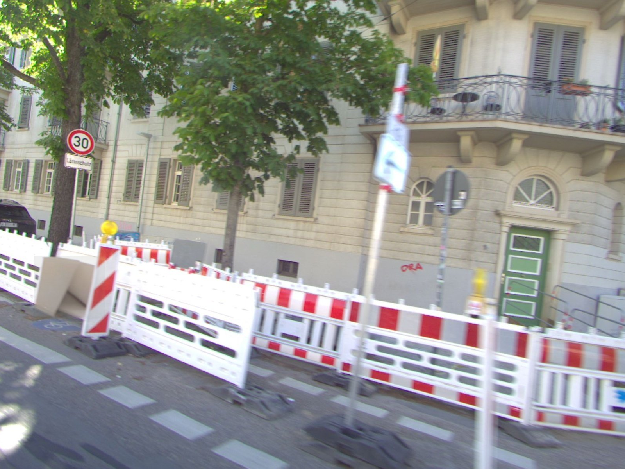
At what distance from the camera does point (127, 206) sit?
51.9 feet

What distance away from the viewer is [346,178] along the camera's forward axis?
10.7 metres

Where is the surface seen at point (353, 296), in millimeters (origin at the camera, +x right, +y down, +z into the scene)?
(1093, 1582, 10302)

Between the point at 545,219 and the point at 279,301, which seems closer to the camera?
the point at 279,301

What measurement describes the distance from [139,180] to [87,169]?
21.1ft

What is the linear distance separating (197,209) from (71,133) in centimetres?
485

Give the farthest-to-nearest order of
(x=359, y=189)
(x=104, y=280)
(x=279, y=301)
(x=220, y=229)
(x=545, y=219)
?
(x=220, y=229) > (x=359, y=189) > (x=545, y=219) > (x=279, y=301) > (x=104, y=280)

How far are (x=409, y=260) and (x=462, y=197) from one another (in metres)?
5.08

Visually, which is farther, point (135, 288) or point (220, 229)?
point (220, 229)

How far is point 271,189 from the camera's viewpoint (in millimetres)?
11981

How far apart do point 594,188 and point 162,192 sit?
13.3m

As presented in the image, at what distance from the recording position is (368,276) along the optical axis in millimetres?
10445

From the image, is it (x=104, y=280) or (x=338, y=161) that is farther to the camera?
(x=338, y=161)

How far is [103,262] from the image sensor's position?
4.61 m

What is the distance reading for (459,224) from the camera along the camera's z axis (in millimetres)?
9323

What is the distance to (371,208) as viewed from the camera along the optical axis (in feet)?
34.7

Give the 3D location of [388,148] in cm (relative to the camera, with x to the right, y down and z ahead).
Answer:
(57, -62, 292)

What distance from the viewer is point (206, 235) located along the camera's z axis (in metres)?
13.1

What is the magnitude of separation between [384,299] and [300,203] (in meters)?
3.64

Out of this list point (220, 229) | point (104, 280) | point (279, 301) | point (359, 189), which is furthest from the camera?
point (220, 229)

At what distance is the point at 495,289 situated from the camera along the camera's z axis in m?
9.20

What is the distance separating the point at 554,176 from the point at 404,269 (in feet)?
13.3

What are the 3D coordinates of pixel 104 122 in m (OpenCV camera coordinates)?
(-9.21, -4.75, 17.01)
